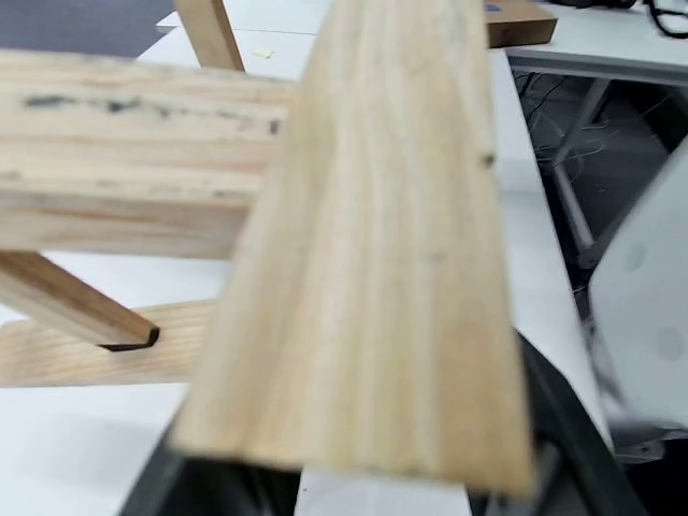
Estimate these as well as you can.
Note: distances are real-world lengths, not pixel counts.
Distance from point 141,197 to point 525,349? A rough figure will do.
9 cm

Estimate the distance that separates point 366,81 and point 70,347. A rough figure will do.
19 cm

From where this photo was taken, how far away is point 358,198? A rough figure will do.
6 cm

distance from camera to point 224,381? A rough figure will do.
5 cm

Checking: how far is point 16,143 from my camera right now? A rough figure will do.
7 cm

